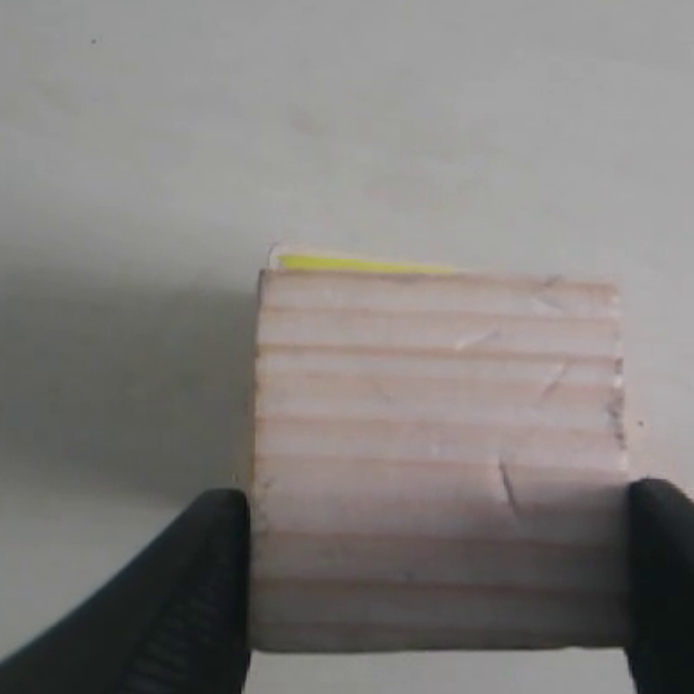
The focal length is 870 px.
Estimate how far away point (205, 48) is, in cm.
32.2
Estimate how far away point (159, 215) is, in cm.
31.1
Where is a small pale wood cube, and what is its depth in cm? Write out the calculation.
Position in the image: (441, 458)
Edge pixels: (254, 461), (626, 461)
Size in the image = 626 − 254 = 372 px
Actual size ≈ 4.6 cm
Distance from the camera = focal length × actual size ÷ size in the image = 870 × 4.6 ÷ 372 = 10.8 cm
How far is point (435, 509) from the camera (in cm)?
10.5
